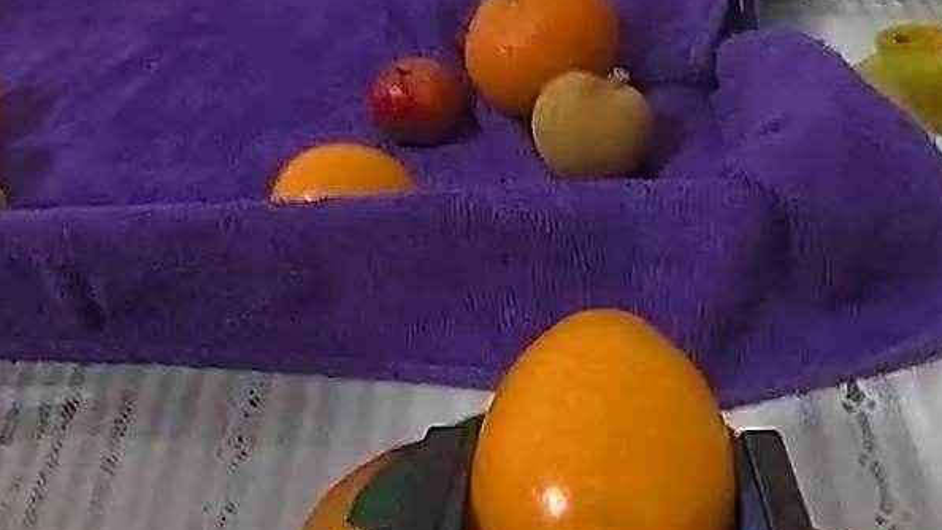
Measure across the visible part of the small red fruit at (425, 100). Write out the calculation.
True span ~ 2.5 cm
Opposite edges: (368, 100), (465, 100)
Apparent span = 465 - 368 = 97 px
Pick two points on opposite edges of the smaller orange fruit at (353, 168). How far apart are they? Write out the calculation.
True span ~ 2.8 cm
Opposite edges: (276, 176), (404, 164)
Apparent span = sqrt((404 - 276)**2 + (176 - 164)**2) = 129 px
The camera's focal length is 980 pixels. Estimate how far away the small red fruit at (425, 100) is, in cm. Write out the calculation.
Distance = focal length * true span / apparent span = 980 * 2.5 / 97 = 25.3 cm
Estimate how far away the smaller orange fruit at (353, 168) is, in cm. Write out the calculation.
Distance = focal length * true span / apparent span = 980 * 2.8 / 129 = 21.3 cm
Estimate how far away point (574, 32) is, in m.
0.237
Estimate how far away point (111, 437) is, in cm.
18.6
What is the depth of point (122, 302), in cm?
19.2
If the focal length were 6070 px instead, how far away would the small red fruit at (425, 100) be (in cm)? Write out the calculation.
Distance = focal length * true span / apparent span = 6070 * 2.5 / 97 = 156.4 cm
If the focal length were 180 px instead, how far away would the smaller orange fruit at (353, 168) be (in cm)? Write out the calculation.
Distance = focal length * true span / apparent span = 180 * 2.8 / 129 = 3.9 cm
